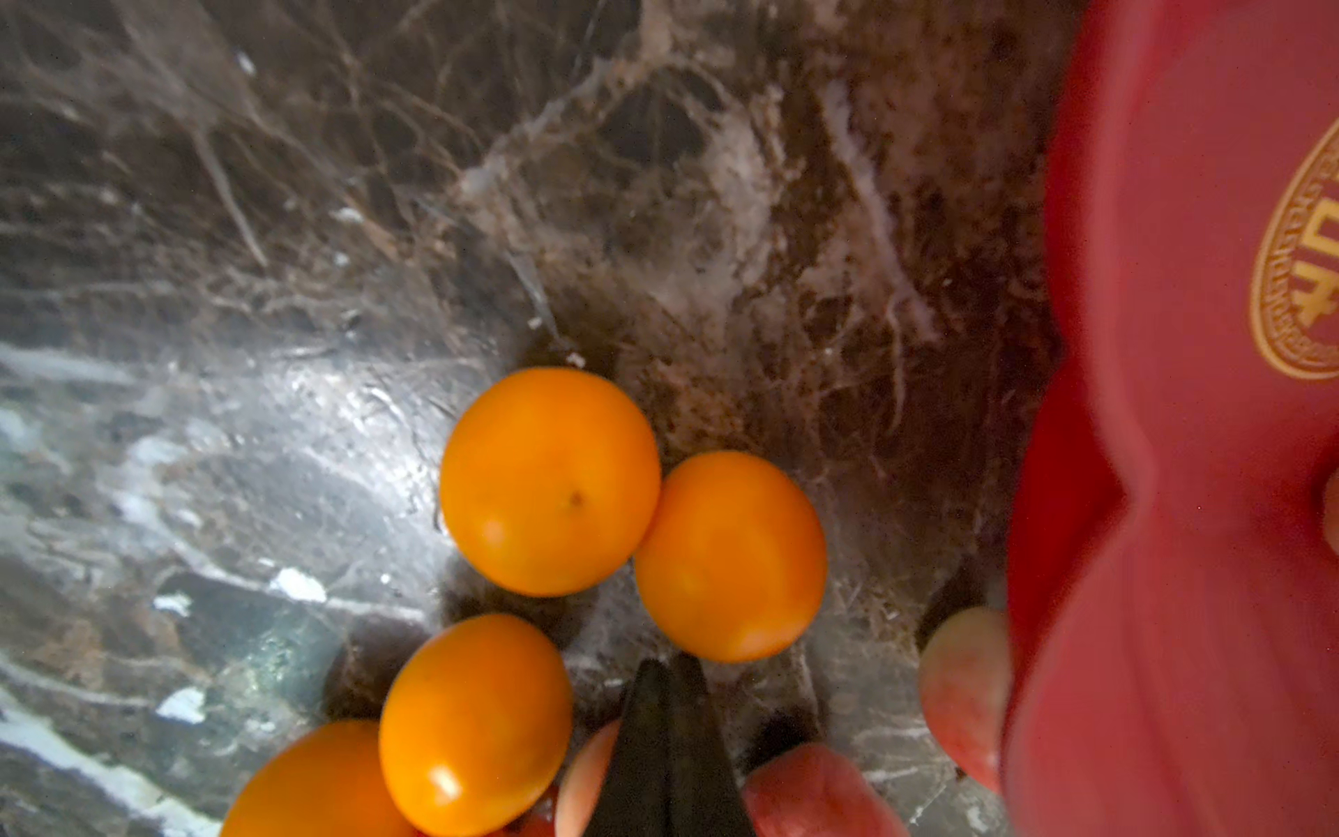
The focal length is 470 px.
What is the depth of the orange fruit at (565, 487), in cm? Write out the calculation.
True size ≈ 3.0 cm
Opposite edges: (450, 437), (647, 524)
Apparent size = sqrt((647 - 450)^2 + (524 - 437)^2) = 215 px
Distance = focal length * true size / apparent size = 470 * 3.0 / 215 = 6.6 cm
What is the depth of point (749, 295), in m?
0.085
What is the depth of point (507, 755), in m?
0.076
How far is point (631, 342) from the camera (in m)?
0.085
